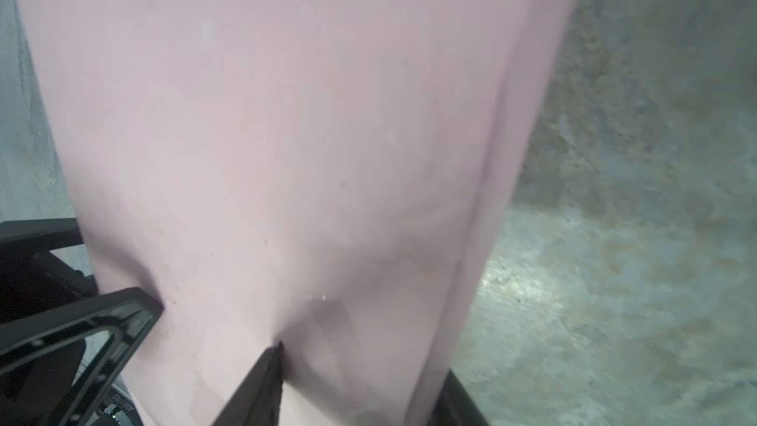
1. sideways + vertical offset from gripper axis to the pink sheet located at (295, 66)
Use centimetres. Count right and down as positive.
-0.8, -8.0
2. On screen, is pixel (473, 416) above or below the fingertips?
below
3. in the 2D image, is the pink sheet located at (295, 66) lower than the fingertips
no
